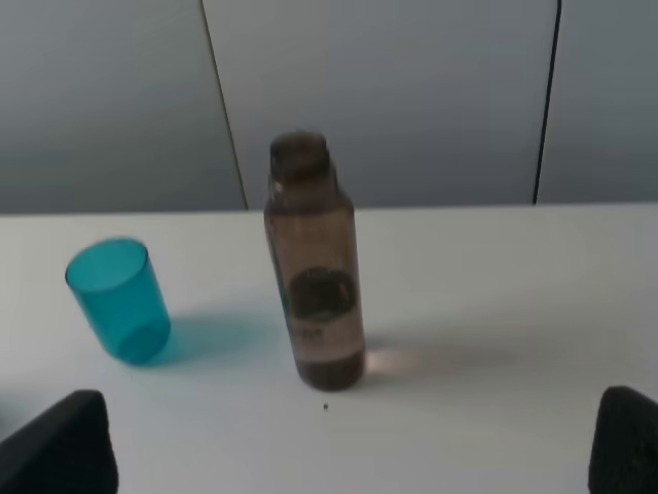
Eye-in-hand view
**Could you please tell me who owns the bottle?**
I'm afraid I can't tell from the photo who owns the bottle.

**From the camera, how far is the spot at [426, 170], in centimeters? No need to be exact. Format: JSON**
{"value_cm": 81}

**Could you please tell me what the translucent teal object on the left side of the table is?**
It is a translucent teal cup.

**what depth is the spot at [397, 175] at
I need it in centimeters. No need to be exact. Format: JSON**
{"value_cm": 83}

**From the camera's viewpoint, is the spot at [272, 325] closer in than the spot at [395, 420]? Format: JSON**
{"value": false}

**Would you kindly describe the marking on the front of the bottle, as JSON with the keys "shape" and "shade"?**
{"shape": "round", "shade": "dark"}

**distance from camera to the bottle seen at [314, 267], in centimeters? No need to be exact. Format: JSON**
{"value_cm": 44}

